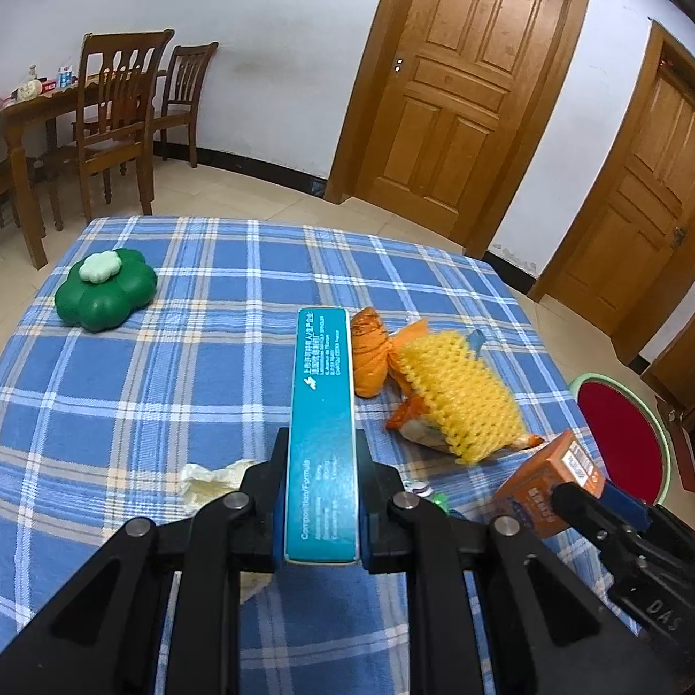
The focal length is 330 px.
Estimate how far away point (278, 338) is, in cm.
25.4
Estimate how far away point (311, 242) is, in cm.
35.9
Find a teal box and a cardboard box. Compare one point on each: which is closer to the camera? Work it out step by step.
Teal box: pixel (322, 529), depth ≈ 7.4 cm
Cardboard box: pixel (521, 498), depth ≈ 14.8 cm
Comparison: 7.4 < 14.8
Closer: teal box
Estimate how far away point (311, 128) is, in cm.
153.7
